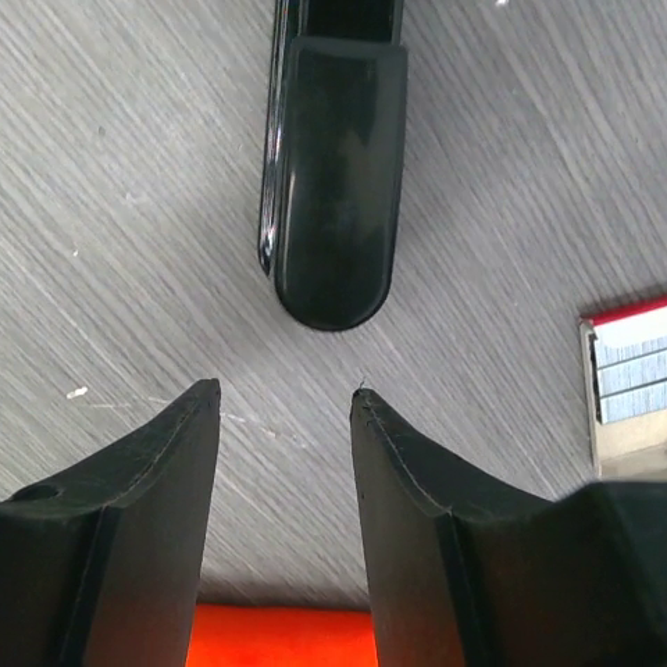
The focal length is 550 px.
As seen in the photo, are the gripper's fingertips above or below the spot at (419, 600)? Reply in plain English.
In the photo, the gripper's fingertips are above the spot at (419, 600).

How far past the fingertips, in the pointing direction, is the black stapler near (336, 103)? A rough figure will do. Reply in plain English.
About 3 centimeters along the axis.

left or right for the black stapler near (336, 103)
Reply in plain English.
Right for the black stapler near (336, 103).

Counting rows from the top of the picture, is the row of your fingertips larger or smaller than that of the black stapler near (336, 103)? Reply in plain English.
The row number is larger for the fingertips.

